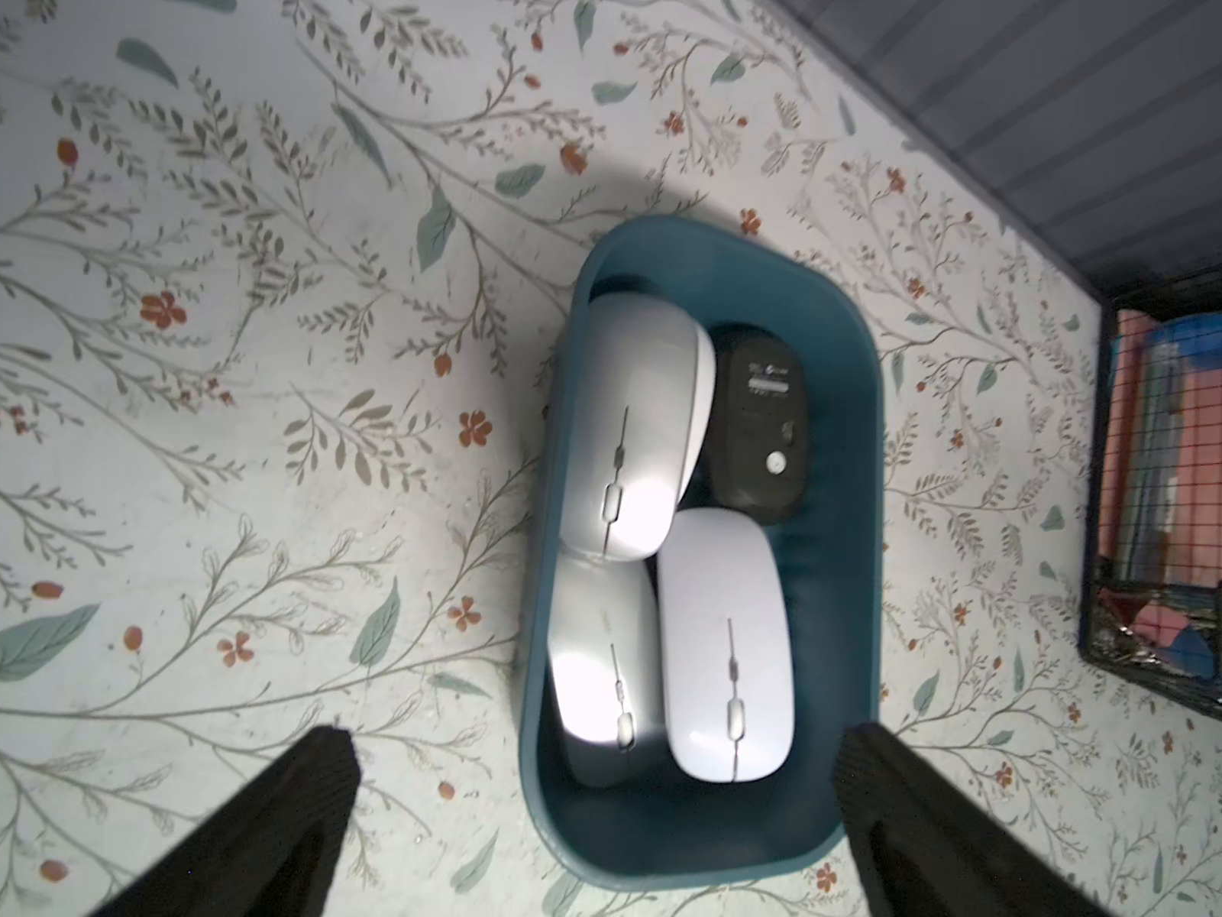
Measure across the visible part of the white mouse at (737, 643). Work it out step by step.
Real size ≈ 5.7 cm
Edge pixels: (662, 648), (789, 640)
Apparent size = √((789 - 662)² + (648 - 640)²) = 127 px
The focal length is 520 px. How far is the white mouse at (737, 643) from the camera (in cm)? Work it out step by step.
Distance from the camera = focal length × real size / apparent size = 520 × 5.7 / 127 = 23.3 cm
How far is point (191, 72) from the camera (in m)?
0.215
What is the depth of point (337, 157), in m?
0.232
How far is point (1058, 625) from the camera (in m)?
0.388
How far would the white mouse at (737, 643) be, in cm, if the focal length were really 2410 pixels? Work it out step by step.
Distance from the camera = focal length × real size / apparent size = 2410 × 5.7 / 127 = 108.2 cm
